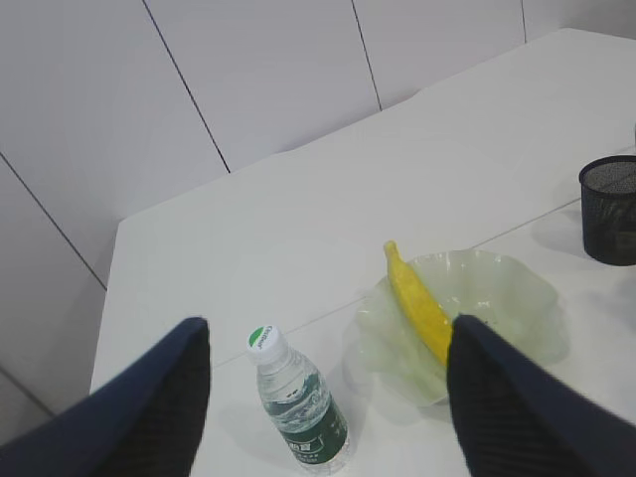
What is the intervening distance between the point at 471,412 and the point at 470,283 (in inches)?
20.23

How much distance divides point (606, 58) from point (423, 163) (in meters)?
0.465

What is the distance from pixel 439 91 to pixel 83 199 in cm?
83.9

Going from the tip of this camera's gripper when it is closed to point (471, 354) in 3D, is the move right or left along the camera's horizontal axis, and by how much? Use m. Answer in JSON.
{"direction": "right", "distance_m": 0.029}

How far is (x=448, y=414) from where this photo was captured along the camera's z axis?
49.4 cm

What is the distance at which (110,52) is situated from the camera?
3.130ft

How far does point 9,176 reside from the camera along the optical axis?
1.023 meters

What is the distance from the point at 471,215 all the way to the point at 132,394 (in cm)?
70.9

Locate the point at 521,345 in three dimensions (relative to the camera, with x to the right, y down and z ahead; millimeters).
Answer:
(214, 130, 523)

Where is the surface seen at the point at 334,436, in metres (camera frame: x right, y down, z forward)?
(0.014, 0.199, 0.459)

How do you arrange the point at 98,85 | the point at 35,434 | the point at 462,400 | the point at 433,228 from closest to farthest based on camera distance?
the point at 35,434, the point at 462,400, the point at 433,228, the point at 98,85

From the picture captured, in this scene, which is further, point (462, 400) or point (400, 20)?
point (400, 20)

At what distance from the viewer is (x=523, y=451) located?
7.8cm

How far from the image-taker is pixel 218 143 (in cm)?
110.9

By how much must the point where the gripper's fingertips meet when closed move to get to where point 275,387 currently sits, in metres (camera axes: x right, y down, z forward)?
(-0.039, 0.108, 0.299)

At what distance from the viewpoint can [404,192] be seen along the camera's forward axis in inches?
33.44

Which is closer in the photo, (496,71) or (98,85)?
(98,85)

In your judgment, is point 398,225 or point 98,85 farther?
point 98,85

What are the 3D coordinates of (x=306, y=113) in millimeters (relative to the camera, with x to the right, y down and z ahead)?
(-29, -253, 1132)

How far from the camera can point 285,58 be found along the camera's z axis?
105.2 cm

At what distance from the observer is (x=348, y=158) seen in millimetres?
1017

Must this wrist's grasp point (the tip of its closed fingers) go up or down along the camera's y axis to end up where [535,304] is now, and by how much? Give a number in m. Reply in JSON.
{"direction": "down", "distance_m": 0.055}

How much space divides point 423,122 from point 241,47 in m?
0.411

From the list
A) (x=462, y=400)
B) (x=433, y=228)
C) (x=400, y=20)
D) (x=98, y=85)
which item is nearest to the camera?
(x=462, y=400)

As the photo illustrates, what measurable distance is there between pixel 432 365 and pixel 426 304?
6.7 cm

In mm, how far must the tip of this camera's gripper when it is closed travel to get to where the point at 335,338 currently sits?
521

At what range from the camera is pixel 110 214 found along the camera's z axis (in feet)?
3.694
